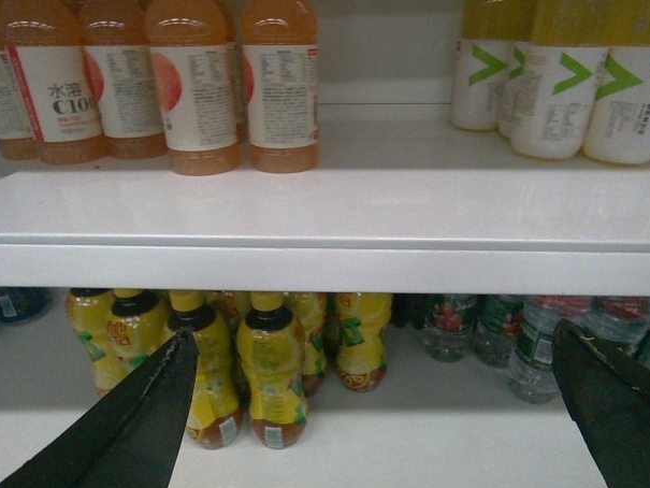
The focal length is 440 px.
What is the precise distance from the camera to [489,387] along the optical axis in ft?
1.79

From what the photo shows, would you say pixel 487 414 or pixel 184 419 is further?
pixel 487 414

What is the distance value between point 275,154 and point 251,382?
227 millimetres

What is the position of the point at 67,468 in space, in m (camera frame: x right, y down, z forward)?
(-0.037, 0.033, 0.062)

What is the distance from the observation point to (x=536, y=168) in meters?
0.40

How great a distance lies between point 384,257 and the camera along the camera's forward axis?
27.6 centimetres

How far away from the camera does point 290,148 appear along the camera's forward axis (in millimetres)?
378

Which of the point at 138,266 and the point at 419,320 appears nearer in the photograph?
the point at 138,266

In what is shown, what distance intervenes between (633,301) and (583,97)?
0.740 feet

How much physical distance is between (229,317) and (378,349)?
7.40 inches

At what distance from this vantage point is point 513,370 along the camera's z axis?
0.55 meters

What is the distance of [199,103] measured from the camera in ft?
1.16

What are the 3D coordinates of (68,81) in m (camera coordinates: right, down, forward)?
(-0.232, -0.147, 0.390)

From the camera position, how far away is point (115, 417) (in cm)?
7.1

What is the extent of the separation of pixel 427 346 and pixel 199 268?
0.42 metres

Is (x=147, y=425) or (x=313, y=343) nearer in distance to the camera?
(x=147, y=425)

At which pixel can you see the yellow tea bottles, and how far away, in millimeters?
(269, 359), 402 millimeters

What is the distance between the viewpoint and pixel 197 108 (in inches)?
14.00
